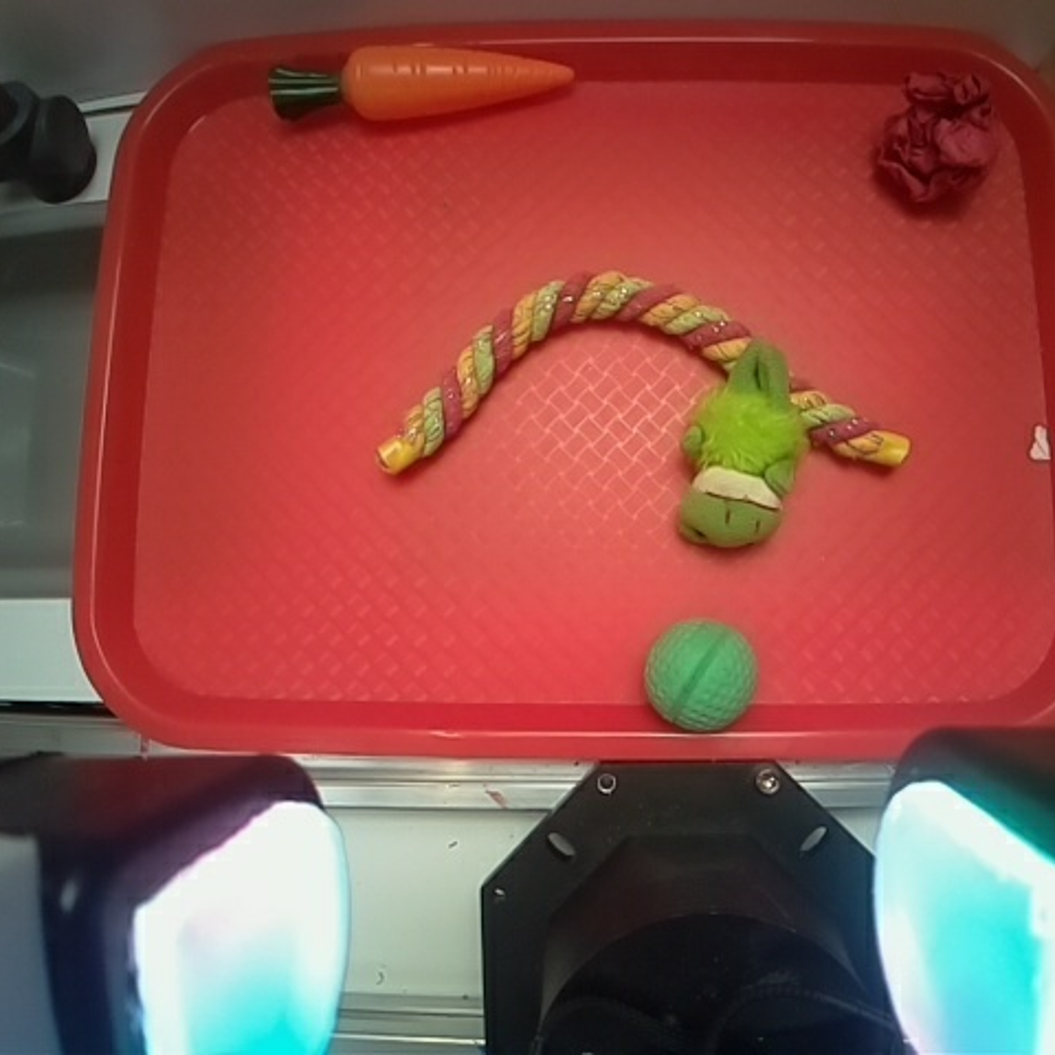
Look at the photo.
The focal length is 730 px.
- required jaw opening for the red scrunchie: 44 millimeters
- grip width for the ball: 39 millimeters
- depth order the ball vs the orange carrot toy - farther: the orange carrot toy
